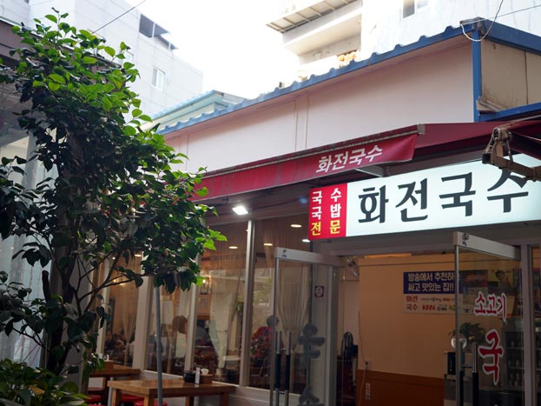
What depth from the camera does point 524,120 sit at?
534 centimetres

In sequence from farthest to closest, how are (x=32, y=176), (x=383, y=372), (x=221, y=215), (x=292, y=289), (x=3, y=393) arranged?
(x=383, y=372) > (x=221, y=215) > (x=292, y=289) > (x=32, y=176) > (x=3, y=393)

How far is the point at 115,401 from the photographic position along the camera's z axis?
8622mm

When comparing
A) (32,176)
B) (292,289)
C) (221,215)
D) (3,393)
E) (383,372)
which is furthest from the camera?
(383,372)

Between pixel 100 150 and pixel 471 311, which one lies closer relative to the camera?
pixel 100 150

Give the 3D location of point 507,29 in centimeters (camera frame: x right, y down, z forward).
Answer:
(243, -178, 618)

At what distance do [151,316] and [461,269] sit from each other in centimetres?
658

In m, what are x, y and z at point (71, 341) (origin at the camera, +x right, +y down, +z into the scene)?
(-1.23, 0.85, 3.75)

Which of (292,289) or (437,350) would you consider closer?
(292,289)

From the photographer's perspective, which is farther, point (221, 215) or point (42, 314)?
point (221, 215)

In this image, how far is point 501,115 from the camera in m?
5.69

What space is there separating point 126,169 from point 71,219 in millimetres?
558

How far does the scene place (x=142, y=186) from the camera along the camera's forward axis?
4.27 m

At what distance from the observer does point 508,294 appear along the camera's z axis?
5.67 meters

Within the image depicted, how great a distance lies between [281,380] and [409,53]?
3.98 meters

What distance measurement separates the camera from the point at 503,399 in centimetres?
551

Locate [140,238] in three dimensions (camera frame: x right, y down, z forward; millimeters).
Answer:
(-890, 243, 4145)

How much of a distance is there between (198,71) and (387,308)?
2625 centimetres

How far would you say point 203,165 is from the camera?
9682 mm

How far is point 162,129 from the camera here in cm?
1088

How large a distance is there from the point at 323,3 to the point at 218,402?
2153cm

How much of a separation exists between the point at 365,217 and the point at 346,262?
42.9 inches

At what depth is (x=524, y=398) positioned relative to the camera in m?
5.53
